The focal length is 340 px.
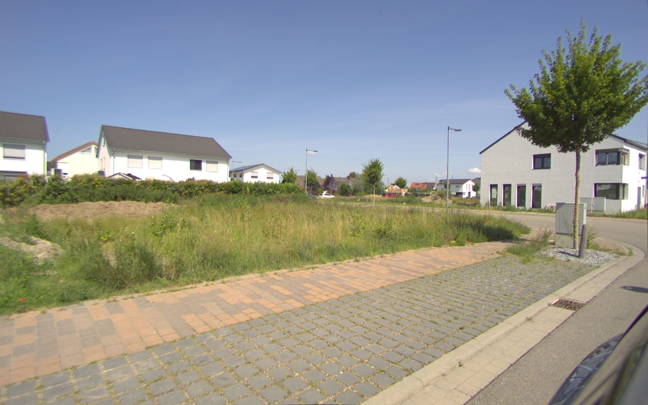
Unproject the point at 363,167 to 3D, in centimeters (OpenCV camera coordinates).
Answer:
(559, -380, 4230)

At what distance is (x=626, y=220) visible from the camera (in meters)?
21.3

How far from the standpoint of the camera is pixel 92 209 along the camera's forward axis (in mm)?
23496

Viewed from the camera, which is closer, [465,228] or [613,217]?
[465,228]

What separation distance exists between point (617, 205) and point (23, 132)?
55112mm

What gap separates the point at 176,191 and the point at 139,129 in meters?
20.3

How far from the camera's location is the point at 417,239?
9.73 meters

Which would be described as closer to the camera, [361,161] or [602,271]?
[602,271]

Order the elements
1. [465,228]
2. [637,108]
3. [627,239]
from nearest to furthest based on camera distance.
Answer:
1. [637,108]
2. [465,228]
3. [627,239]

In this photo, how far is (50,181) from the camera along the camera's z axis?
24.0 metres

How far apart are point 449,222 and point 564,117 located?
4.60m

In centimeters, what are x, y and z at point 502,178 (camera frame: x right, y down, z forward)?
(1929, -209, 3534)

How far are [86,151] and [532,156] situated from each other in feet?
213

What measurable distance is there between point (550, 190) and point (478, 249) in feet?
93.5

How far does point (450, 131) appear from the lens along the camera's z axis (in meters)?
24.3

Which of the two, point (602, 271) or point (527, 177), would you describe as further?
point (527, 177)

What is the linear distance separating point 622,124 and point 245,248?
1053 cm

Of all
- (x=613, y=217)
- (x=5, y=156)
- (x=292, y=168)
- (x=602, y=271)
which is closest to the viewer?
(x=602, y=271)

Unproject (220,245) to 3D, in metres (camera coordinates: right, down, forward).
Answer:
(-1.92, 0.86, 6.45)

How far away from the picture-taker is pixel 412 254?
815 cm

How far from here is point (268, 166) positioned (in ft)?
254

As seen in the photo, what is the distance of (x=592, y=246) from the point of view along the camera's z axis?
1053 cm

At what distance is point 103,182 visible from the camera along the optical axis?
86.7 feet
